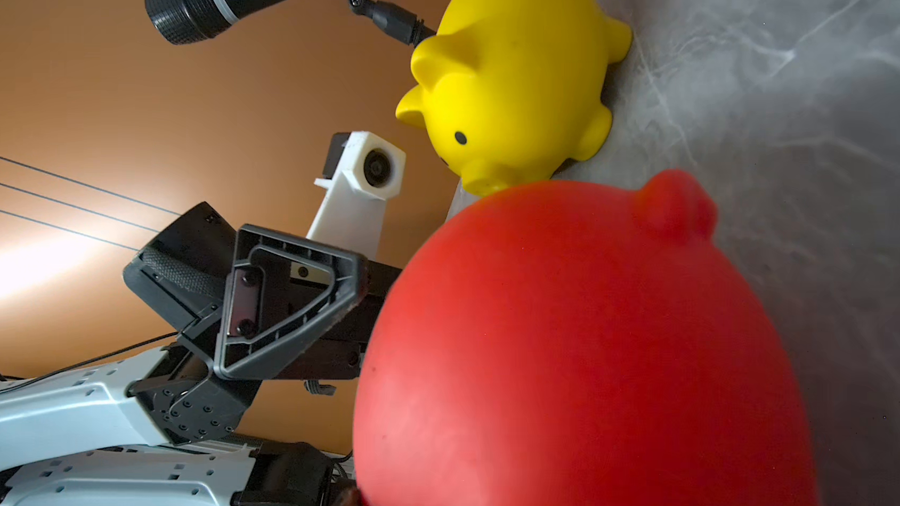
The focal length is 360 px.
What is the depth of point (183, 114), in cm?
50.7
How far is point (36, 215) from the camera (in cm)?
53.4
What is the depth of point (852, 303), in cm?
8.5
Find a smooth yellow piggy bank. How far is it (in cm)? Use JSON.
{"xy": [513, 63], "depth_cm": 17.0}
